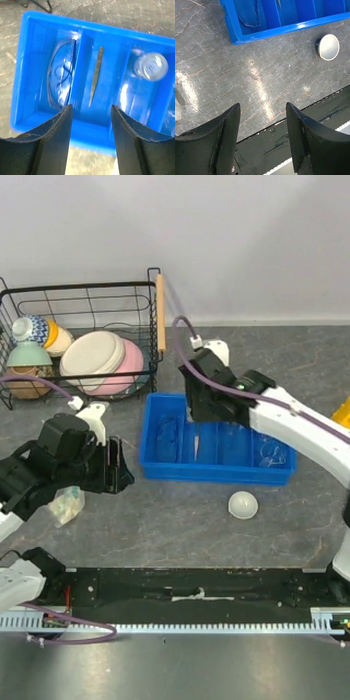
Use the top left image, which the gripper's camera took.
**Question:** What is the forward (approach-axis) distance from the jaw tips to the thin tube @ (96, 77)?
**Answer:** 0.128 m

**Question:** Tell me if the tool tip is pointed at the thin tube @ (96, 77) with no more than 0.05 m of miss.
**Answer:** No

